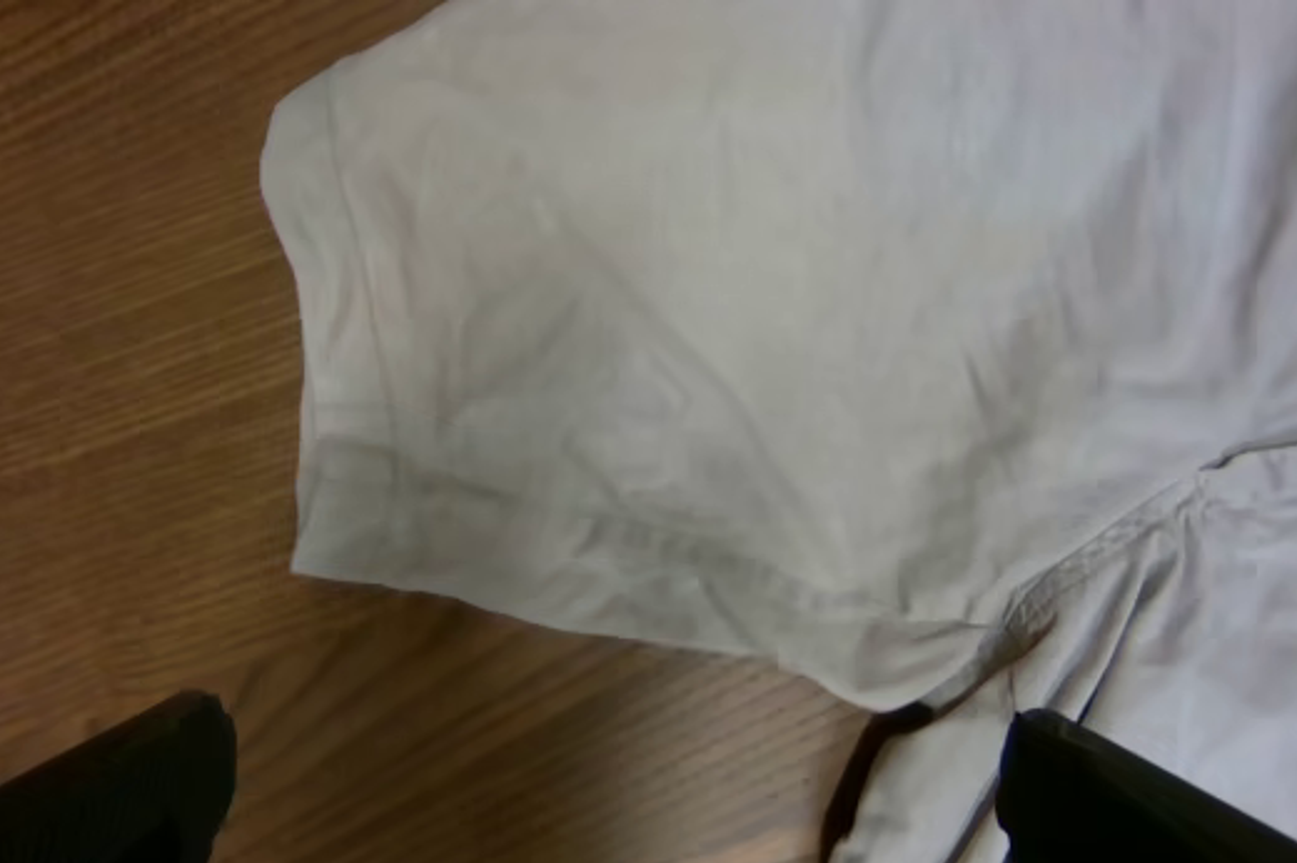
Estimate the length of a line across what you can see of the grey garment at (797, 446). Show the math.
Physical size ~ 34.9 cm
Edges: (303, 446), (1255, 446)
Size in pixels = 1255 - 303 = 952 px
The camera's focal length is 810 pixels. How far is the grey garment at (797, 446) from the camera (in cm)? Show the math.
Depth = focal length * physical size / size in pixels = 810 * 34.9 / 952 = 29.7 cm
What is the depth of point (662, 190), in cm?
28.9
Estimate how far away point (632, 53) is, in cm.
28.8
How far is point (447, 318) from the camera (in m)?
0.288
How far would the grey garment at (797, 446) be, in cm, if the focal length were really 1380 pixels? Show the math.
Depth = focal length * physical size / size in pixels = 1380 * 34.9 / 952 = 50.6 cm
